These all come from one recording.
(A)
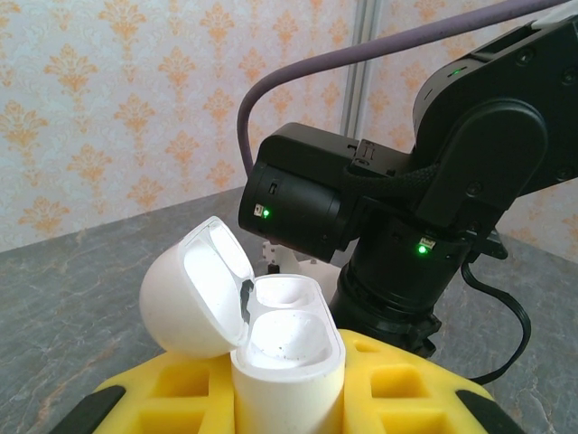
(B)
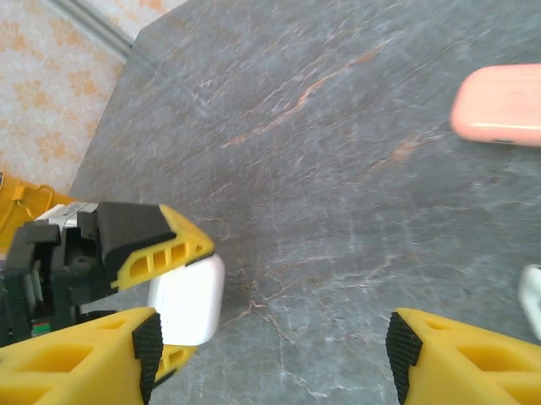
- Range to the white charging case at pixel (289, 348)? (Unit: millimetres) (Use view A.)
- 70 millimeters
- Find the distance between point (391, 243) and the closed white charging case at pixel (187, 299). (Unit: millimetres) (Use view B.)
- 127 millimeters
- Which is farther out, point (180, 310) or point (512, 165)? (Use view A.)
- point (512, 165)
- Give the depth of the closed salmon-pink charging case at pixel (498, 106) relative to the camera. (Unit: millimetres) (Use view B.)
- 174 millimeters
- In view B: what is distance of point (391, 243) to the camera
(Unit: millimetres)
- 201 millimeters
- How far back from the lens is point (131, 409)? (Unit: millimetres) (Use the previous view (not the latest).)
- 56 millimeters
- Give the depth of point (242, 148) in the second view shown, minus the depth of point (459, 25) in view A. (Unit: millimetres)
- 190 millimeters
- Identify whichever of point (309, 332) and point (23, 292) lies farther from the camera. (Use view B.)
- point (309, 332)
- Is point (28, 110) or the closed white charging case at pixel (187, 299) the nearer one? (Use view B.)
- the closed white charging case at pixel (187, 299)
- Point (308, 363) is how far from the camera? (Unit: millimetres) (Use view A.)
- 65 millimeters
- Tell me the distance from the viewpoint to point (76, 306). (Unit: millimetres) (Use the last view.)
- 151 millimeters
